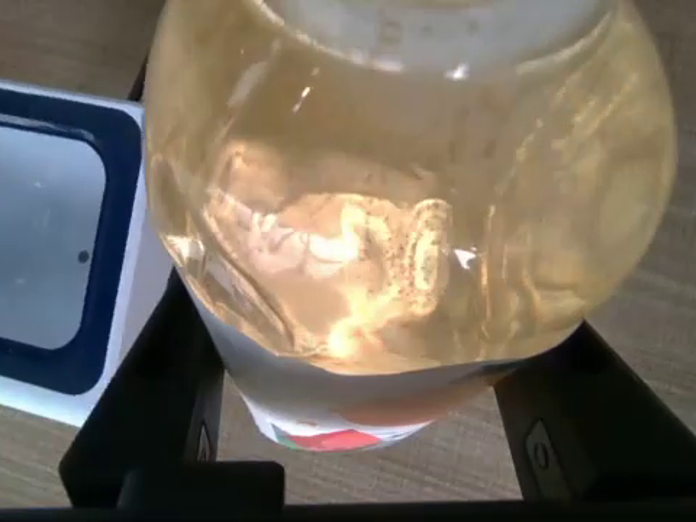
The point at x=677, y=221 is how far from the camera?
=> approx. 207 mm
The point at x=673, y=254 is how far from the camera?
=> approx. 205 mm
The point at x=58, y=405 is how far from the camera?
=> approx. 140 mm
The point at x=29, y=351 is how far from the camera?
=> approx. 142 mm
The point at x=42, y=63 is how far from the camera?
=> approx. 222 mm
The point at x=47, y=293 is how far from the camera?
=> approx. 143 mm
